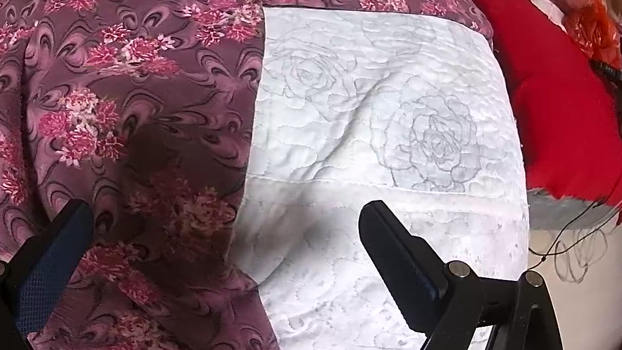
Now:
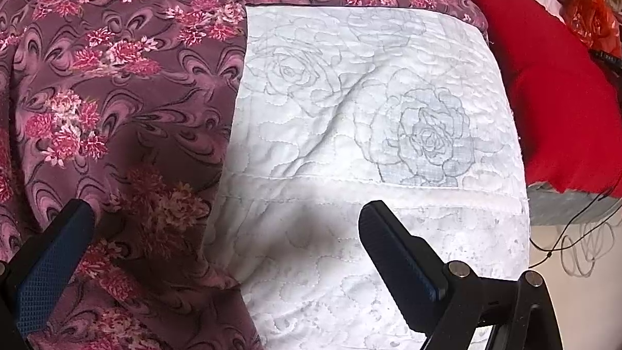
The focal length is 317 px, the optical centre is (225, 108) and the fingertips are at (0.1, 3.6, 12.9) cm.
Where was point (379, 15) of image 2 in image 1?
[392, 20]
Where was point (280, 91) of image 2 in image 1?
[299, 94]
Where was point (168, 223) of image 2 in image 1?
[193, 228]
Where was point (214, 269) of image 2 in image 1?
[236, 272]
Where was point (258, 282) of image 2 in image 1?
[276, 283]
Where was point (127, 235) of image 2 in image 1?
[146, 237]
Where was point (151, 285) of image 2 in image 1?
[170, 287]
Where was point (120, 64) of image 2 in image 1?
[137, 62]
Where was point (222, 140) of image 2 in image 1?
[245, 144]
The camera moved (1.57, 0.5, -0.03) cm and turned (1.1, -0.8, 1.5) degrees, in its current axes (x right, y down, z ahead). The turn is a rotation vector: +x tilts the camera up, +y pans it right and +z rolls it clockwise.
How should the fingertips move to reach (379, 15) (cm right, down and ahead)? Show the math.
Same point in image 1: (392, 20)
Lens distortion: too large to triangulate
Estimated depth ~ 27.0 cm
Right of the camera ~ 14.9 cm
Down from the camera ~ -8.9 cm
Offset = (right, down, depth) - fingertips = (14.9, -8.9, 27.0) - (0.1, 3.6, 12.9) = (14.8, -12.5, 14.1) cm
Would closing now pinch that exact spot? no
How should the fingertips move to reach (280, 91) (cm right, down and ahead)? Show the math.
Same point in image 1: (299, 94)
Lens distortion: small
With the camera's turn undone = (299, 94) rotated by (-1.1, 0.8, -1.5) degrees = (303, 98)
Shift in x = 303 - 280 = 23 px
Pixels from centre = 303 - 225 = 78 px
Depth = (focal length * move right - pixels from centre * move ahead) / shift = (317 * 1.57 - 78 * (-0.03)) / 23 = (497.69 - (-2.34)) / 23 = 500.03 / 23 = 21.7 cm
Right of the camera = (x - centre x) * depth / focal length = (280 - 225) * 21.7 / 317 = 3.8 cm
Down from the camera = (y - centre y) * depth / focal length = (91 - 108) * 21.7 / 317 = -1.2 cm
Offset = (right, down, depth) - fingertips = (3.8, -1.2, 21.7) - (0.1, 3.6, 12.9) = (3.7, -4.8, 8.8) cm
Would closing now pinch that exact spot? no
